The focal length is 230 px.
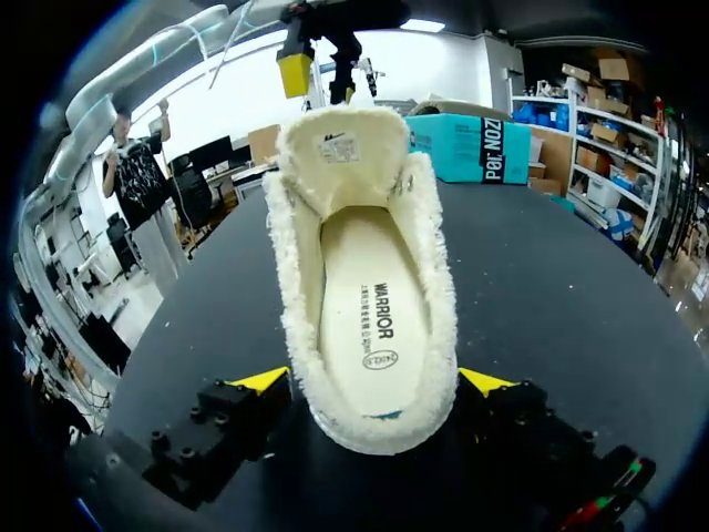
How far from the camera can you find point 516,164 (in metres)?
0.392

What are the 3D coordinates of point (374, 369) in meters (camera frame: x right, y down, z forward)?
(0.002, 0.035, 0.090)

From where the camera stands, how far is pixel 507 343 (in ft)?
0.429

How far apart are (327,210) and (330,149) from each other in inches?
1.96

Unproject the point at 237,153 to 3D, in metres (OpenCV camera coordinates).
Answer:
(-1.773, -1.738, 2.401)

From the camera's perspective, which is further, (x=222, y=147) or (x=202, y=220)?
(x=222, y=147)

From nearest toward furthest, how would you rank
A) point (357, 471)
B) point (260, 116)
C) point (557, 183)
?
point (357, 471) → point (557, 183) → point (260, 116)

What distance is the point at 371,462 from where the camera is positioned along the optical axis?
3.44 inches

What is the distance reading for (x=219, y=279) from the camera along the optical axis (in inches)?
9.10

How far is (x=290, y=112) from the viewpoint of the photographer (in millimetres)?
2288

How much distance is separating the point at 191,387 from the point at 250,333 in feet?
0.225

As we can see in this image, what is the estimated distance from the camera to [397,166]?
139 millimetres

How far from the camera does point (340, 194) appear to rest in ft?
0.560

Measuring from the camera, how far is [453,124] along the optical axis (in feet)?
1.127

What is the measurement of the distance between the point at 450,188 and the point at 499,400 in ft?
1.351

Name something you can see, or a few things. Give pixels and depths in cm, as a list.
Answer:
- shoe [371, 288]: 13.1 cm

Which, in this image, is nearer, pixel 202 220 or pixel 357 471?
pixel 357 471

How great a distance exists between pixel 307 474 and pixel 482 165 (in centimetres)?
53.0
